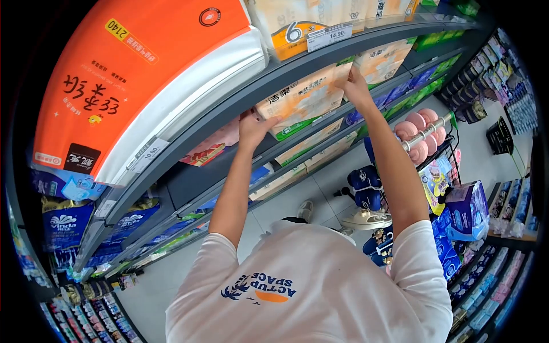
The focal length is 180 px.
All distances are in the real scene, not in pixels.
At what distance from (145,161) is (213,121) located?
151mm

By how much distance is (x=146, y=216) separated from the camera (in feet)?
2.05

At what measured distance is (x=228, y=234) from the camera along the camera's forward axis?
1.189 feet

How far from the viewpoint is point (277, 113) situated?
40.5 centimetres

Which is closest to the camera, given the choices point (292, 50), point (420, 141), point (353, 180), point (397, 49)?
point (292, 50)

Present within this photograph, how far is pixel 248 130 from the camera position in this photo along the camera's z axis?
38.0cm

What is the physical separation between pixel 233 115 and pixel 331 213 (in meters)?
1.30

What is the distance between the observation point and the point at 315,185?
143.4 cm

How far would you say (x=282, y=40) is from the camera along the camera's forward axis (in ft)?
0.65

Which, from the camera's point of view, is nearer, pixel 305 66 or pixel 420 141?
pixel 305 66

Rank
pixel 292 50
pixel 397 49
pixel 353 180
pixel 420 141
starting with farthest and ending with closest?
pixel 353 180, pixel 420 141, pixel 397 49, pixel 292 50

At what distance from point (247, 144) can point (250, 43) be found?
0.740 ft

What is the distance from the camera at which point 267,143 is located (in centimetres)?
69.3

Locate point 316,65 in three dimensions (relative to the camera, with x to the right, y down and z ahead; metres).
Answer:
(0.068, -0.186, 0.247)

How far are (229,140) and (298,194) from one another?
102.2 cm

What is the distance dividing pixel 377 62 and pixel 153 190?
986mm

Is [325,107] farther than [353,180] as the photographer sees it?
No

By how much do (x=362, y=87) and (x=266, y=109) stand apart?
22.5 centimetres

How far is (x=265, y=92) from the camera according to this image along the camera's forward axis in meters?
0.26

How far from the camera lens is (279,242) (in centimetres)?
38.2

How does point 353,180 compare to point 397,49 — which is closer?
point 397,49

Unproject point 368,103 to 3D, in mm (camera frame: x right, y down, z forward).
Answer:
(197, -155, 315)

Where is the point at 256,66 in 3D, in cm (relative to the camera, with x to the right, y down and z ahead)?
(-2.9, -16.9, 23.2)
